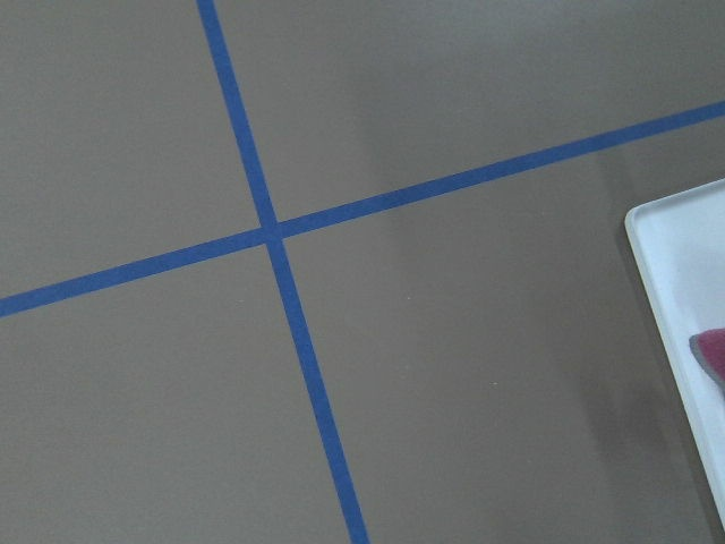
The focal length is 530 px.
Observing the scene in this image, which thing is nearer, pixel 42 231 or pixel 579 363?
pixel 42 231

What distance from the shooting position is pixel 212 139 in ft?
1.03

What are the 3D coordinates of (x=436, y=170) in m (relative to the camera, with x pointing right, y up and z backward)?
(0.046, 0.065, -0.330)

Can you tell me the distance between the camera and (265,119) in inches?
12.58

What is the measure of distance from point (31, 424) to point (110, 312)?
0.07 meters

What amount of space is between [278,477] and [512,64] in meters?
0.29

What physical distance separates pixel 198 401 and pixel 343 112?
0.632ft

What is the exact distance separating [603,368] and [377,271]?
0.15 metres

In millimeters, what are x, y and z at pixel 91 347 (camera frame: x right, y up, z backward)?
(-153, -41, -296)

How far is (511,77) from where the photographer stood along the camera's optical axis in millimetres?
342

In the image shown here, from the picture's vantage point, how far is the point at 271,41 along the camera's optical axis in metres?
0.32

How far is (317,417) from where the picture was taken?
308 mm

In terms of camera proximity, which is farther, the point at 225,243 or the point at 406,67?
the point at 406,67

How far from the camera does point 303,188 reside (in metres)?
0.32

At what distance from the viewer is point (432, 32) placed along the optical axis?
338mm

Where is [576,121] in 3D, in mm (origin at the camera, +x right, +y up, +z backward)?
(139, 100, -345)

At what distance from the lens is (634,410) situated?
0.33 m

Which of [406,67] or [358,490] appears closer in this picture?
[358,490]

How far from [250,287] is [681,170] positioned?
0.29 m

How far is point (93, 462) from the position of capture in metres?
0.29

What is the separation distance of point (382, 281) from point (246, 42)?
168 mm
